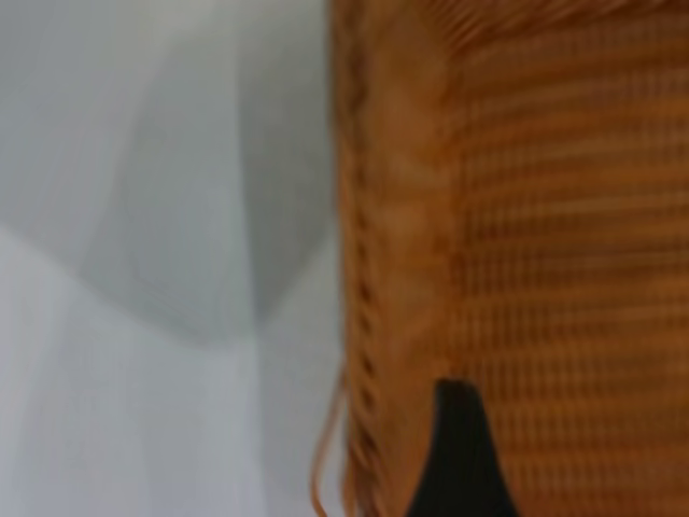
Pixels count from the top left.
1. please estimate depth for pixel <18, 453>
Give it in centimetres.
Approximately 33.7 centimetres
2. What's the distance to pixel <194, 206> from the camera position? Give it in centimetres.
Approximately 30.9 centimetres
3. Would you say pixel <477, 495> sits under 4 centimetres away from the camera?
No
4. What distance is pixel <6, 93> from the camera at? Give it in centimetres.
Approximately 32.3 centimetres
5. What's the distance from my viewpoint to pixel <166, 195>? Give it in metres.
Approximately 0.312 metres
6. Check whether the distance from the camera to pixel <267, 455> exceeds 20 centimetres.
Yes
